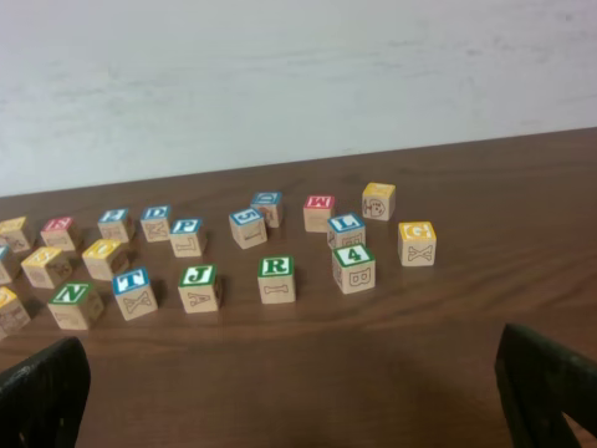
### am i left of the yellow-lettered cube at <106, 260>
no

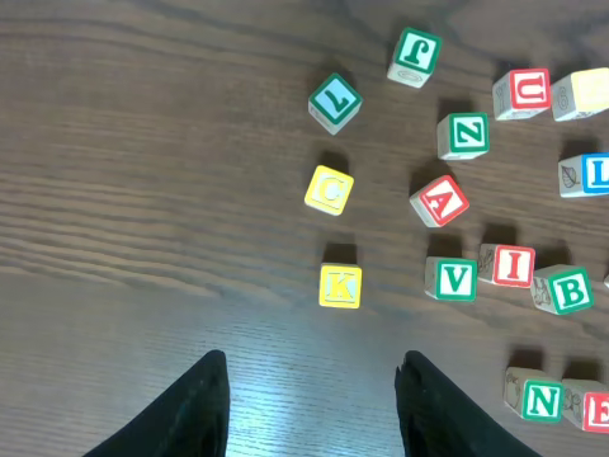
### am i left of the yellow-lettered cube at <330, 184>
yes

